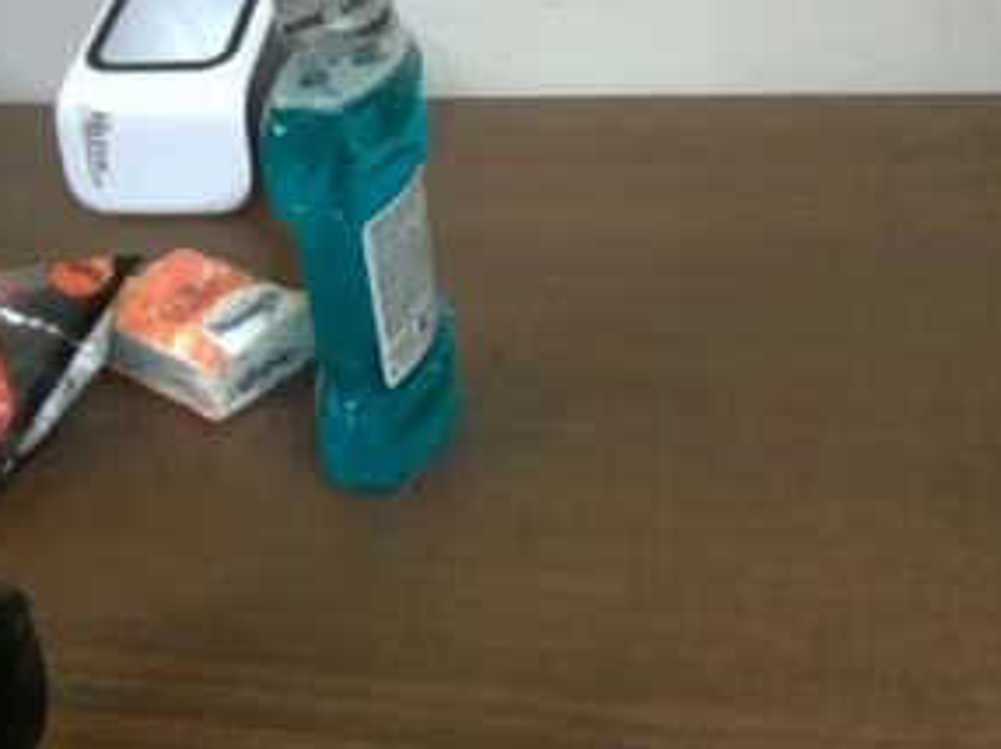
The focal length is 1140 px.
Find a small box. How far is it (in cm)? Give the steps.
Pixel: (211, 327)
Endpoints: (178, 401), (244, 270)
Size in pixels = √((244 − 178)² + (401 − 270)²) = 147 px
Real size ≈ 5.4 cm
Depth = focal length × real size / size in pixels = 1140 × 5.4 / 147 = 41.9 cm
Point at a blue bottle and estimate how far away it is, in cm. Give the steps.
Pixel: (351, 127)
Endpoints: (275, 204), (421, 187)
Size in pixels = √((421 − 275)² + (204 − 187)²) = 147 px
Real size ≈ 4.0 cm
Depth = focal length × real size / size in pixels = 1140 × 4.0 / 147 = 31.0 cm
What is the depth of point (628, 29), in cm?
62.1
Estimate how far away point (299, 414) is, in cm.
39.7
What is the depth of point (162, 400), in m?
0.410
